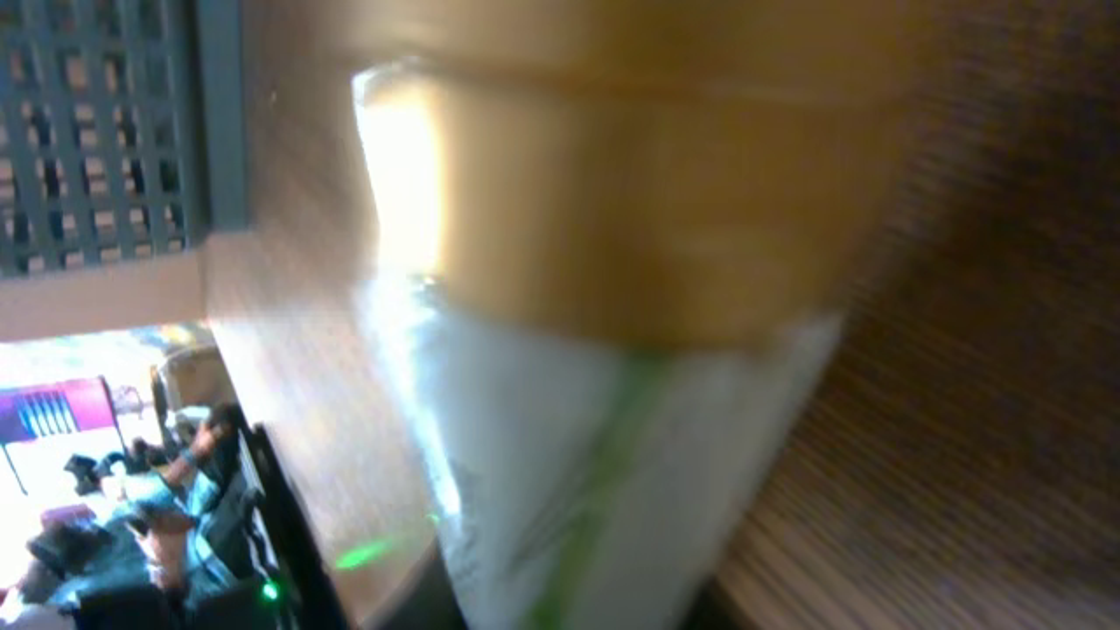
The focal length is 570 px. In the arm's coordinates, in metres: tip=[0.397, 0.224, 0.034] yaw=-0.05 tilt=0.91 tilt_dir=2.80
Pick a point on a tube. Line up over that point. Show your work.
Tube: at (578, 457)
Where the gripper would land: (696, 459)
Offset right in the picture ~ -0.024 m
Offset up in the picture ~ -0.005 m
Picture right, in the arm's axes = (cos(yaw), sin(yaw)) = (cos(-0.05), sin(-0.05)) = (0.999, -0.050)
Picture up, in the arm's axes = (-sin(yaw), cos(yaw)) = (0.050, 0.999)
Move = offset right * picture right + offset up * picture up = -0.024 * (0.999, -0.050) + (-0.005) * (0.050, 0.999) = (-0.024, -0.004) m
Target = tip + move = (0.397, 0.224) + (-0.024, -0.004) = (0.373, 0.220) m
Distance to move = sqrt((-0.024)**2 + (-0.004)**2) = 0.024 m
Lined up already (within 0.02 m)? 0.024 >= 0.02, so no
